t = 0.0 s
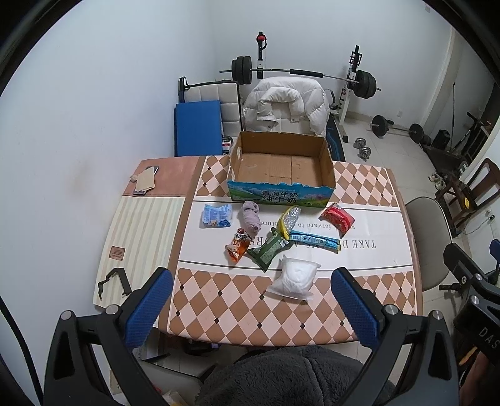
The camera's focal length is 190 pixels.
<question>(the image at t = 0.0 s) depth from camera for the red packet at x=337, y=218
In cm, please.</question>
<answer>60cm</answer>
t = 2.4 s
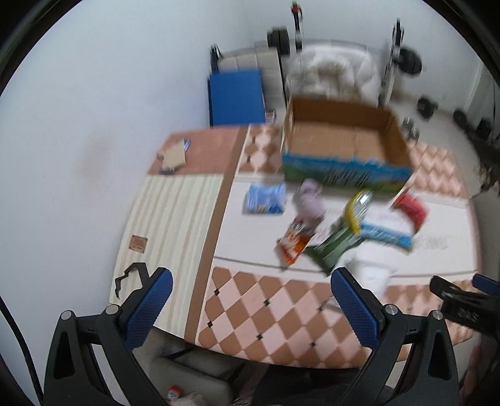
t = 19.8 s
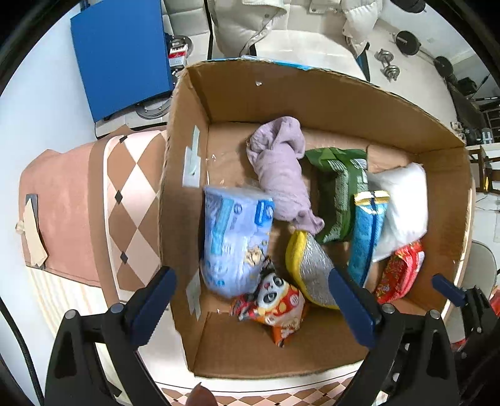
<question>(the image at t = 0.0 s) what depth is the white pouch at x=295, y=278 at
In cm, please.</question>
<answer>48cm</answer>
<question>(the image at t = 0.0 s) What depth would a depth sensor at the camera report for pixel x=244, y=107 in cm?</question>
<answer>118cm</answer>
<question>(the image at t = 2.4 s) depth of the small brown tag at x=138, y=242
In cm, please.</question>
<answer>54cm</answer>
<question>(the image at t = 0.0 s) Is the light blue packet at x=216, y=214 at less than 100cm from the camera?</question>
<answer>yes</answer>
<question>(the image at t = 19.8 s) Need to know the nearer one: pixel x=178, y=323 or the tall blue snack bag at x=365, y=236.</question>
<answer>pixel x=178, y=323</answer>
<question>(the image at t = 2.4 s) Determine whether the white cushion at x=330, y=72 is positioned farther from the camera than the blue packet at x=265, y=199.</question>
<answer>yes</answer>
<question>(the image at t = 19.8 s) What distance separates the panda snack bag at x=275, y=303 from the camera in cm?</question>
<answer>17cm</answer>
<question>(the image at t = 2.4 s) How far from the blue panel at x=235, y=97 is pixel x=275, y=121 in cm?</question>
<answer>31cm</answer>
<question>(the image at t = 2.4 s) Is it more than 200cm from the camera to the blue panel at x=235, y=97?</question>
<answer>no</answer>
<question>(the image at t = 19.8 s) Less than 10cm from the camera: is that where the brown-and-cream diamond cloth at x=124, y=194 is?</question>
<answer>no</answer>
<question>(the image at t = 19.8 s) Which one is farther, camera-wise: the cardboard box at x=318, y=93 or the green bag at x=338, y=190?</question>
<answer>the green bag</answer>
